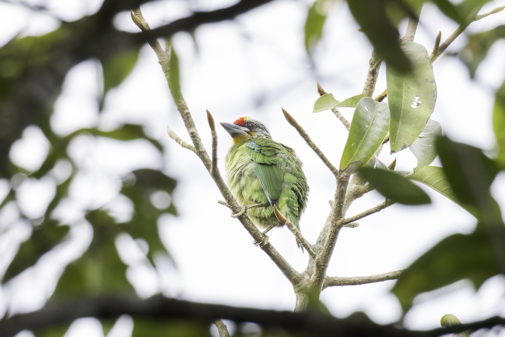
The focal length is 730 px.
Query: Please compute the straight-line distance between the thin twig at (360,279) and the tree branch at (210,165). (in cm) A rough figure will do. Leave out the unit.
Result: 28
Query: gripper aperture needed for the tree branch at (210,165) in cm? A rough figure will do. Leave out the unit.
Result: 2
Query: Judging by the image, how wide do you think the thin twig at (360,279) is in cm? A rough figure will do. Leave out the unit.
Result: 1
